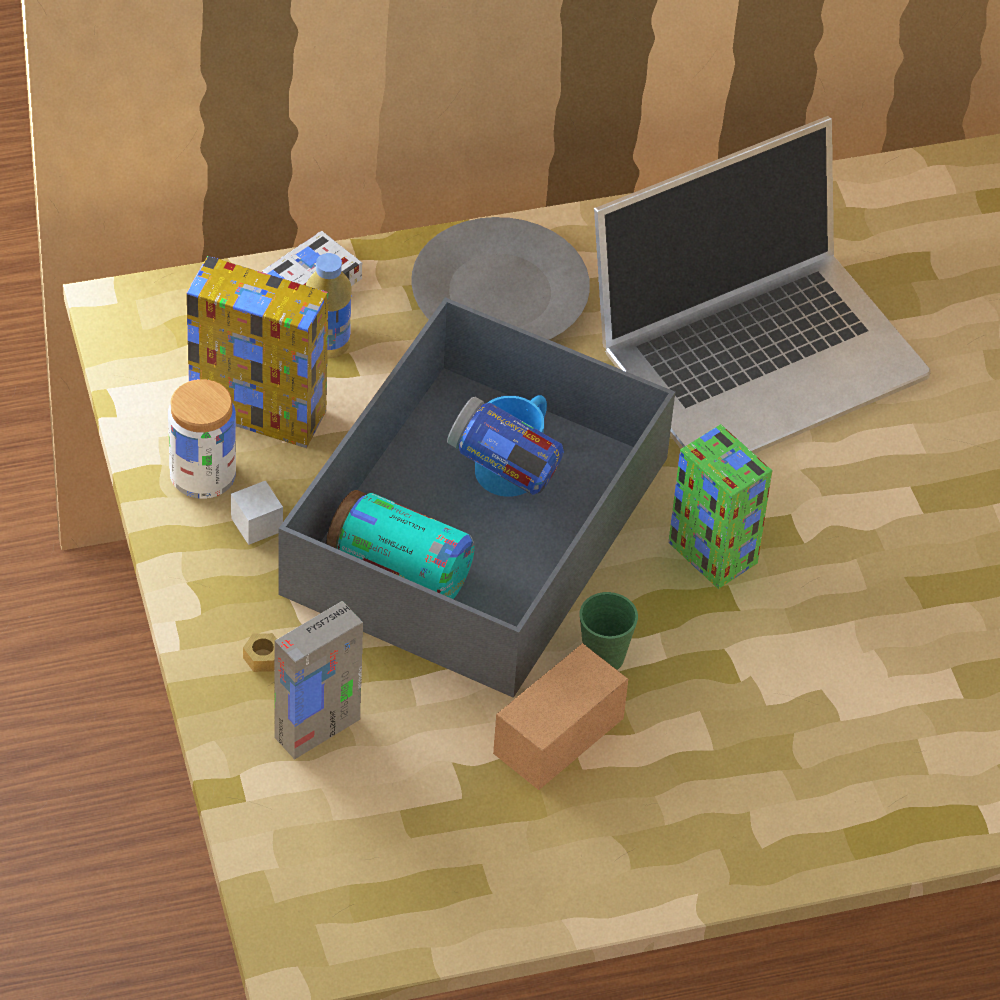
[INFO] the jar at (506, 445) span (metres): 0.13
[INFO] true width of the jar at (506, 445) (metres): 0.07
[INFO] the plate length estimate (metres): 0.21
